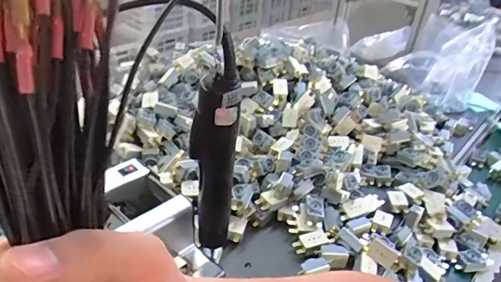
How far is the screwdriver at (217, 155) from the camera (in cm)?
39.6
